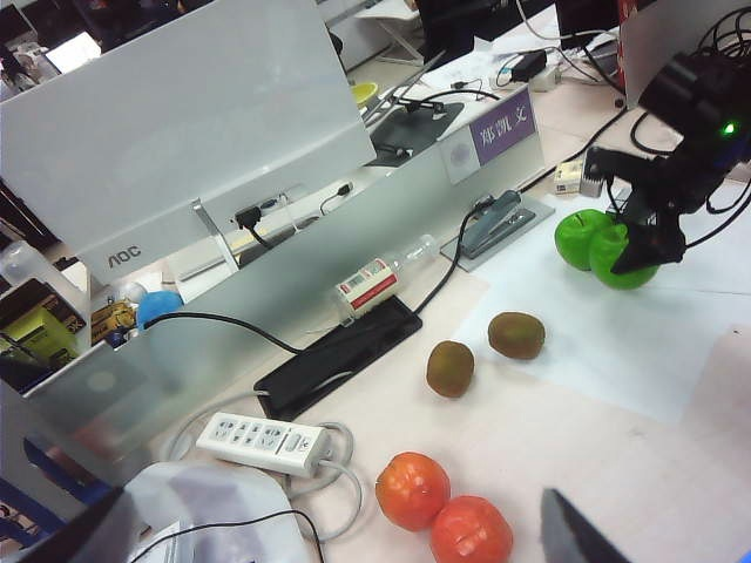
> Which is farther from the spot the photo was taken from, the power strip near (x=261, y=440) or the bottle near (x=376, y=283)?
the bottle
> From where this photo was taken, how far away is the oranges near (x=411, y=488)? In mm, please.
around 538 mm
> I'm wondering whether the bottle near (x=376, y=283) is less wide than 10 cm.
yep
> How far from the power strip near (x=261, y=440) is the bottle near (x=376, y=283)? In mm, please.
around 284 mm
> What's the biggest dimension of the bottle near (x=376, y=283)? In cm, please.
around 19.6 cm
